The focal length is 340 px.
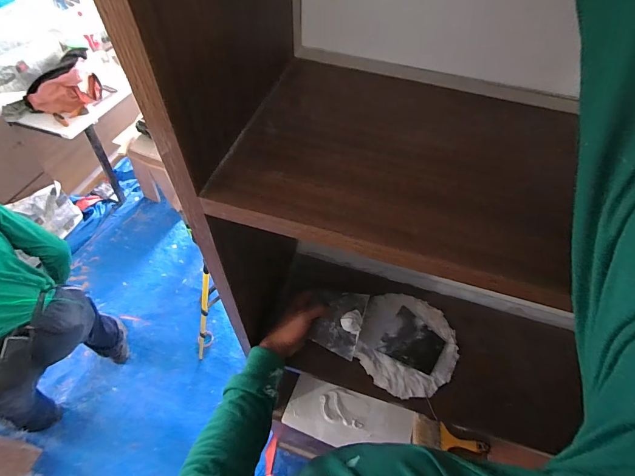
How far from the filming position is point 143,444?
1.677 meters

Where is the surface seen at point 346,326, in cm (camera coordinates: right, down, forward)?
(4.7, 14.6, 56.7)

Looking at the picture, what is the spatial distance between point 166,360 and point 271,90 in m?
1.883

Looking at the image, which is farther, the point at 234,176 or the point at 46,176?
the point at 46,176

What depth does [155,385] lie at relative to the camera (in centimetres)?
179.7

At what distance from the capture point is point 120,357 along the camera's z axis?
1.821 meters

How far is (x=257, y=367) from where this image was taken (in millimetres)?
527

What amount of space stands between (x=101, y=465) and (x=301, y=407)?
4.003 ft

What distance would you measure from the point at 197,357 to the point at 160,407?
289 mm

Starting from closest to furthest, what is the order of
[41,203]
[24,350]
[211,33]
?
[211,33] < [24,350] < [41,203]

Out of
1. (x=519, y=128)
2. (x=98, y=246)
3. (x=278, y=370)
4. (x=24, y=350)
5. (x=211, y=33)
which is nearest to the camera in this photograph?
(x=211, y=33)

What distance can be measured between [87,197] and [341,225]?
2.760m

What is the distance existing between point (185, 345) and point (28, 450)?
2.481 ft

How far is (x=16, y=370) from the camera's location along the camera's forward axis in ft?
3.358

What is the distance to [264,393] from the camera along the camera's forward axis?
19.90 inches

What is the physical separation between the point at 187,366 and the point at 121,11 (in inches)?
78.78

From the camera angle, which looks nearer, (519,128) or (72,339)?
(519,128)

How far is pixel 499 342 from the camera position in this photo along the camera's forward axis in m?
0.582

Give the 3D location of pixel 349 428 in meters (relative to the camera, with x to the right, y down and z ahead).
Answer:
(0.095, 0.564, 1.015)

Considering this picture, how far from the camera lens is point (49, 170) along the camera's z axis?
213.9 centimetres

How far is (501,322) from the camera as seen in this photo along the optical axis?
0.585 m

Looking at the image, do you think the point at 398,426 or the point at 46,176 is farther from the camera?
the point at 46,176

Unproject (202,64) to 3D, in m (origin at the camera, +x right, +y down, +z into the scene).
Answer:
(-0.077, -0.117, 0.231)
